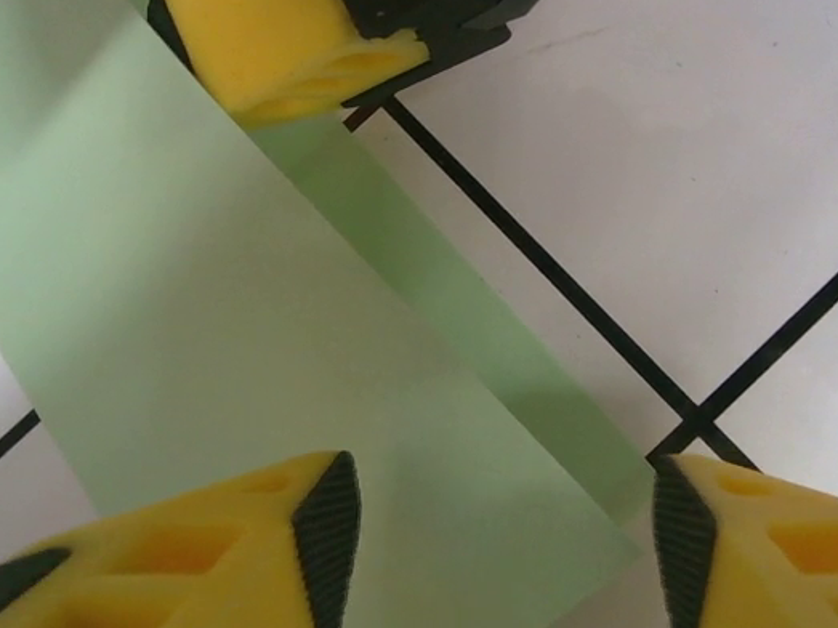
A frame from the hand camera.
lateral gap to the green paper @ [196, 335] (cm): 5.9 to the left
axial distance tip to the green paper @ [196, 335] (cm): 3.2
